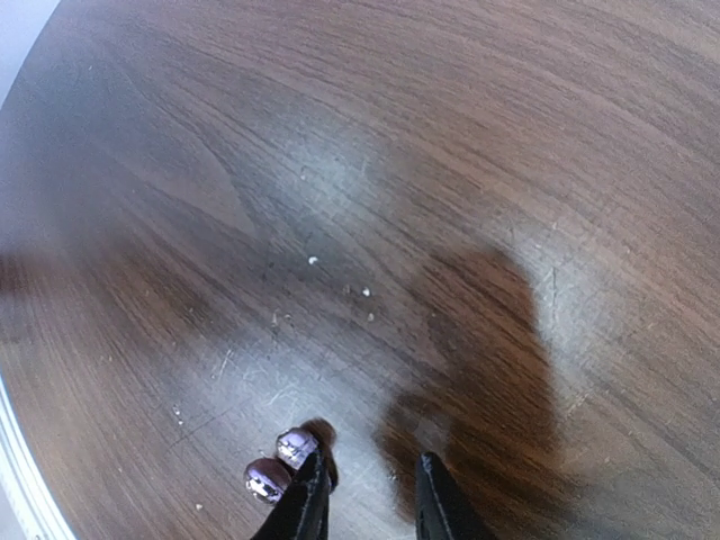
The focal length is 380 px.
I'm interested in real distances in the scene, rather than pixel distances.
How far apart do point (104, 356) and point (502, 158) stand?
20.5 cm

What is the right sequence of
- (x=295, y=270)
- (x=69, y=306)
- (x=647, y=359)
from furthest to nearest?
(x=69, y=306), (x=295, y=270), (x=647, y=359)

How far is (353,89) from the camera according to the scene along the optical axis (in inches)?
5.12

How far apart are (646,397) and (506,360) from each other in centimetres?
4.5

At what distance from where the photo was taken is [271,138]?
14.0 cm

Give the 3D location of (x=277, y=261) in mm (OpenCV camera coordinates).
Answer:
(-31, -2, 131)

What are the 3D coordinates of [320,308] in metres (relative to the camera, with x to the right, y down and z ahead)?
(-0.015, 0.013, 0.123)

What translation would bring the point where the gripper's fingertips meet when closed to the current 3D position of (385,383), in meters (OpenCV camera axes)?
(0.004, -0.020, 0.020)

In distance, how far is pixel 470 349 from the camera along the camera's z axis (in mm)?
105

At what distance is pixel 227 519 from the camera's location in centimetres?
12.7

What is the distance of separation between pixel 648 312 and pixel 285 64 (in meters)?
0.161

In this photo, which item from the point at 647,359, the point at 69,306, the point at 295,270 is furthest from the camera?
the point at 69,306

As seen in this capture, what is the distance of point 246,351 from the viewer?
13.1 cm

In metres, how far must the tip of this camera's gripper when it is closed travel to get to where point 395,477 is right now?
0.020

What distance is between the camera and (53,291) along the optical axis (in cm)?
19.6

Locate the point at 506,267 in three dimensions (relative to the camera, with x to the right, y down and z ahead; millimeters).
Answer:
(40, 0, 104)

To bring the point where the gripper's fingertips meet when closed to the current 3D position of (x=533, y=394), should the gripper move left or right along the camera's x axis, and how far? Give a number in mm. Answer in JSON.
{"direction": "right", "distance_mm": 46}

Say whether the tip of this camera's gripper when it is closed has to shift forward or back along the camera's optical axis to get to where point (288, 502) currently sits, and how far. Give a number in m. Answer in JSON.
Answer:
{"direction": "back", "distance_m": 0.025}

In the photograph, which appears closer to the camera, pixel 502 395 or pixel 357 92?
pixel 502 395

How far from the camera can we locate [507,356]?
0.101 metres

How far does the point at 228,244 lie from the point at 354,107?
0.229 feet

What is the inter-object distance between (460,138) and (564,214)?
0.131 ft

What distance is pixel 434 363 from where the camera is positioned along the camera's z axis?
0.108 meters

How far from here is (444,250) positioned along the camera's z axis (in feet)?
0.365

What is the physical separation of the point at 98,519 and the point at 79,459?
0.040m

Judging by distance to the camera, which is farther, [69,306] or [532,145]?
[69,306]

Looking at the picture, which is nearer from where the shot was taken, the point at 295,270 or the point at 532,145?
the point at 532,145
